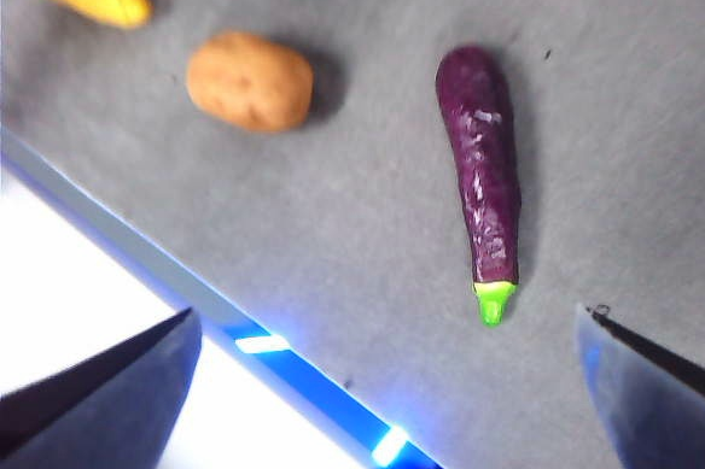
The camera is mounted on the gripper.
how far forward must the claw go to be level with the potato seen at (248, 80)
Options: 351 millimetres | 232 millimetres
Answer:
232 millimetres
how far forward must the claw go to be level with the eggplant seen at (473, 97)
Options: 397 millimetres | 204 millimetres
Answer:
204 millimetres
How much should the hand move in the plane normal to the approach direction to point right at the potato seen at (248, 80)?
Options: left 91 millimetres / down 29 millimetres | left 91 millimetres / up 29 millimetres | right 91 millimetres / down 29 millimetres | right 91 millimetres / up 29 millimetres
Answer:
left 91 millimetres / up 29 millimetres
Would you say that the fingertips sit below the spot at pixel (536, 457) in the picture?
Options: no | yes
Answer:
no
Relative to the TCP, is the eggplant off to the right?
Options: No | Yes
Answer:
Yes
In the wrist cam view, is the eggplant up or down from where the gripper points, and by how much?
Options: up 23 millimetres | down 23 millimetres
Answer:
up 23 millimetres
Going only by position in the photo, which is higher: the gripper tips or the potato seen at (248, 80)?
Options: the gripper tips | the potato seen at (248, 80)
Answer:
the potato seen at (248, 80)
